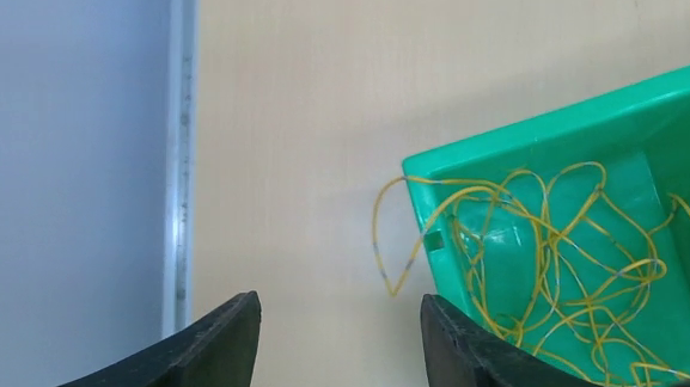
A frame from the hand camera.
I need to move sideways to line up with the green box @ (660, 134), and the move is 13.8 centimetres right.
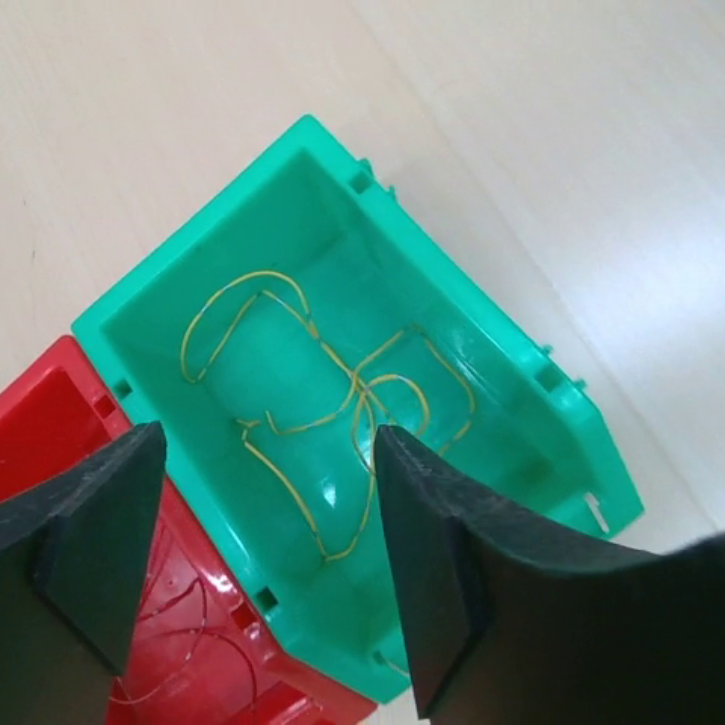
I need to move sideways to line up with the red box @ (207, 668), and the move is 3.2 centimetres left.
